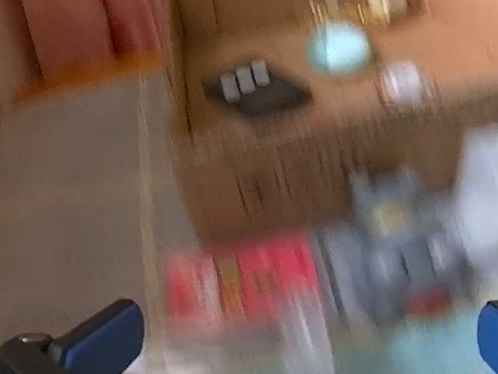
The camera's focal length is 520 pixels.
rounded mint case in frame = Y
flat black timer pixel = (259, 92)
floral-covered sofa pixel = Not found
